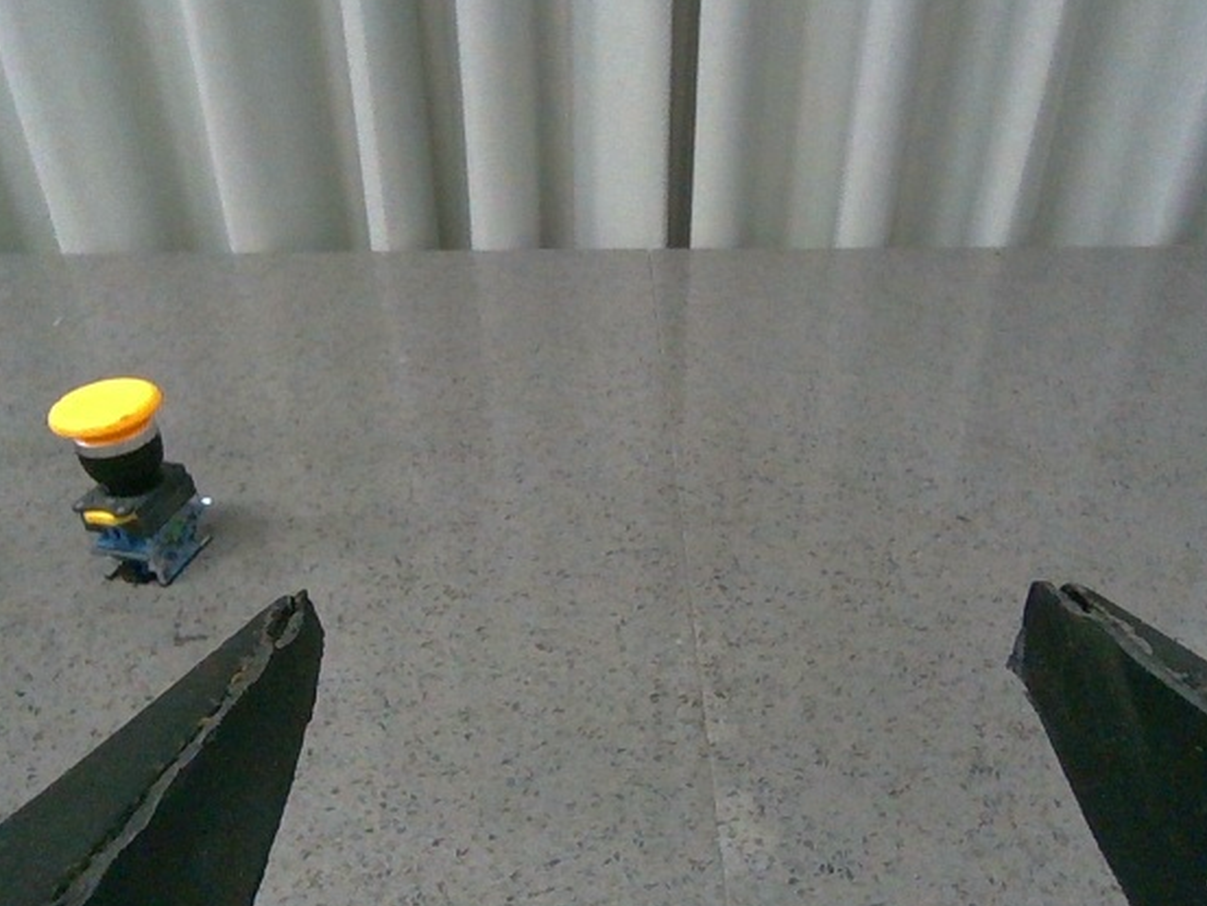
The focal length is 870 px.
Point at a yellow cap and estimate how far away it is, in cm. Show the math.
Location: (105, 411)
Endpoints: (51, 410), (153, 410)
Apparent size = 153 - 51 = 102 px
Real size ≈ 3.7 cm
Depth = focal length * real size / apparent size = 870 * 3.7 / 102 = 31.6 cm
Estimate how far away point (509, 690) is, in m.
0.297
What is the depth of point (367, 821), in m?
0.255
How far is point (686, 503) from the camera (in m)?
0.391
